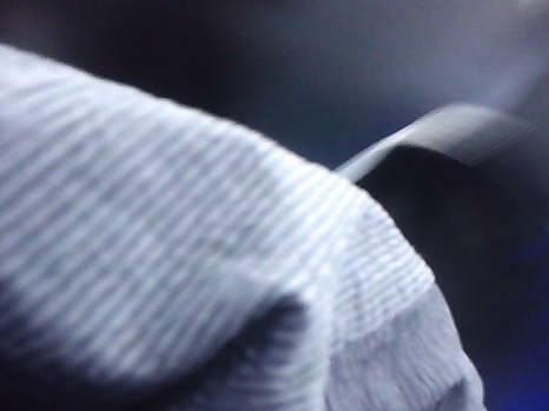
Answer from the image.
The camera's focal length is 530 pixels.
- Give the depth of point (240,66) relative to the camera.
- I'd say 0.383 m.
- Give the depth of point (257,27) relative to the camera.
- I'd say 0.375 m.
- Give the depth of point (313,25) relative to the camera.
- I'd say 0.406 m.
